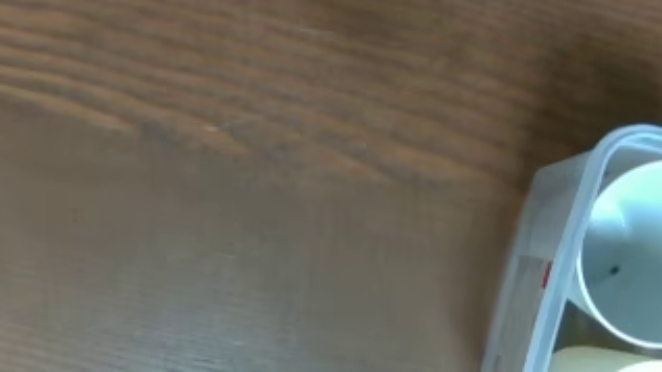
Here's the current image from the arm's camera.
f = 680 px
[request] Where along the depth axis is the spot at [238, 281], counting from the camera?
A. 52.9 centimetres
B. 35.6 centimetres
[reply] B. 35.6 centimetres
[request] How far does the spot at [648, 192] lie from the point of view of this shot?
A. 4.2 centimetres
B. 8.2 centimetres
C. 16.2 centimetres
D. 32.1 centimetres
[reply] D. 32.1 centimetres
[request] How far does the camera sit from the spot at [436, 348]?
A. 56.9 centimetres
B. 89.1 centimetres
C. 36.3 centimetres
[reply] C. 36.3 centimetres
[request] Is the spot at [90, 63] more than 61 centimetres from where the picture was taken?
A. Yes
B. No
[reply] B. No
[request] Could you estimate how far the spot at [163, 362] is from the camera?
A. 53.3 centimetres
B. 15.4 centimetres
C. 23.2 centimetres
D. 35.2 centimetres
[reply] D. 35.2 centimetres
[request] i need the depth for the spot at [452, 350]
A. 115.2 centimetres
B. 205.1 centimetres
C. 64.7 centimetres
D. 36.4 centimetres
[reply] D. 36.4 centimetres
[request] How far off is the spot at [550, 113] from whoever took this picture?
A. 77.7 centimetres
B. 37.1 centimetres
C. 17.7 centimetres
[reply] B. 37.1 centimetres
